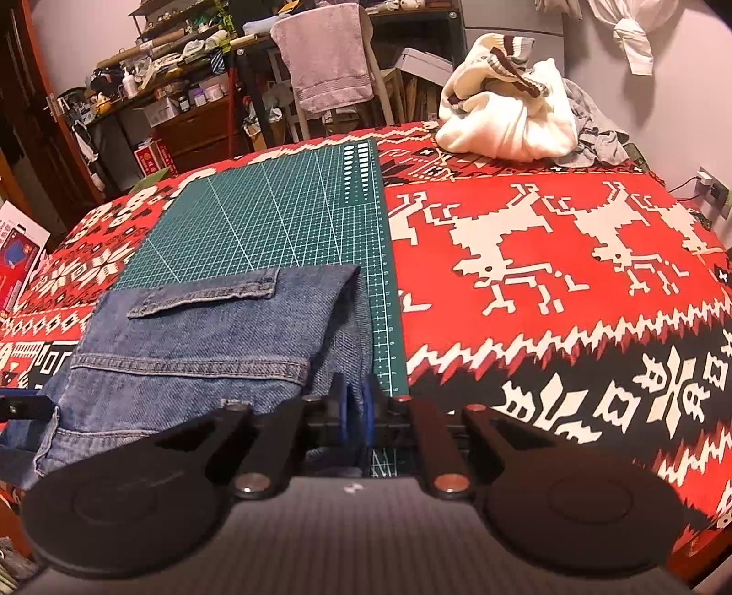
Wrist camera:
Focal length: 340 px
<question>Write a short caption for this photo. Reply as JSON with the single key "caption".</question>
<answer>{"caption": "A gripper in front of folded denim on a table with a red, black and white patterned cover"}</answer>
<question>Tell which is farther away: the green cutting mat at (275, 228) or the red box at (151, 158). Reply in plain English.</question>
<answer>That's the red box.</answer>
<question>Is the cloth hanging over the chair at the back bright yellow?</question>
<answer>No, it's a dusty pink.</answer>
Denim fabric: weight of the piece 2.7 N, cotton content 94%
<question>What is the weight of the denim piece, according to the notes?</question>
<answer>2.7 N</answer>
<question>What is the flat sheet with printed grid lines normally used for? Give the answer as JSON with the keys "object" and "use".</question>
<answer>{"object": "cutting mat", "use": "protecting the surface underneath and guiding straight cuts in fabric or paper"}</answer>
